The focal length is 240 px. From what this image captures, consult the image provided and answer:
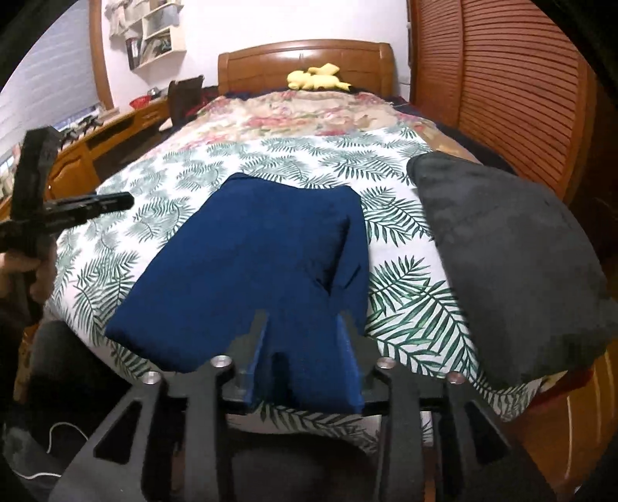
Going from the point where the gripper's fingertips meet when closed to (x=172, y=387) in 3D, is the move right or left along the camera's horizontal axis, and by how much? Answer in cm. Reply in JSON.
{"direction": "left", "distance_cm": 4.6}

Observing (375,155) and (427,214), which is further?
(375,155)

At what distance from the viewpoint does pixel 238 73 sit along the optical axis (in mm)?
1538

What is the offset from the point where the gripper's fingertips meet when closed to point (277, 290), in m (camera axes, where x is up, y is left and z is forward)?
(0.004, 0.024, 0.089)

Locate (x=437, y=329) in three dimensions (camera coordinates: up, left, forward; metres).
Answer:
(-0.071, -0.129, 0.193)

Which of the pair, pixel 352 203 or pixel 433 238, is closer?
pixel 433 238

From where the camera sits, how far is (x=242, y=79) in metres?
1.56

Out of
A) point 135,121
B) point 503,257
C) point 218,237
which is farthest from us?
point 135,121

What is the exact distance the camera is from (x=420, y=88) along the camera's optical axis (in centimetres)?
115.8

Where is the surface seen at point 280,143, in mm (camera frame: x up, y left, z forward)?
(362, 70, 702)

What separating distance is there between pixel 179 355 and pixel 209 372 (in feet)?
0.43

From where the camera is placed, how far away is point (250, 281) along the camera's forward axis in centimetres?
22.6

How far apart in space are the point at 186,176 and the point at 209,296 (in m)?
0.51

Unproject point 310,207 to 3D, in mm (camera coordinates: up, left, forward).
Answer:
(67, -12, 327)

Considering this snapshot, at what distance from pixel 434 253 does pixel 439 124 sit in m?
0.74

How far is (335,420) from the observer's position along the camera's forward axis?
173 mm

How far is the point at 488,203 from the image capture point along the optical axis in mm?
216

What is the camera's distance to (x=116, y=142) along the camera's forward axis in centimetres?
112.0

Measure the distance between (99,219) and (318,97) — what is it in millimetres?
1467

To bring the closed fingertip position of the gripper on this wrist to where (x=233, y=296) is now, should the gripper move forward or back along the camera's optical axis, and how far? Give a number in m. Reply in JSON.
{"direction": "forward", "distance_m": 0.085}

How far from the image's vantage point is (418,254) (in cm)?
27.7

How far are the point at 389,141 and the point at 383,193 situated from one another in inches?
11.91

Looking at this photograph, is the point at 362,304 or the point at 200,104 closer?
the point at 362,304

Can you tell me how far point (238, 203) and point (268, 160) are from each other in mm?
308

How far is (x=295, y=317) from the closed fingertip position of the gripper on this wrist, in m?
0.07

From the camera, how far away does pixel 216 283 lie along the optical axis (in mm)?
226

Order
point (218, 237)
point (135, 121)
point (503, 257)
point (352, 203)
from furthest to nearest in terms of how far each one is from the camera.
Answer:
1. point (135, 121)
2. point (352, 203)
3. point (218, 237)
4. point (503, 257)
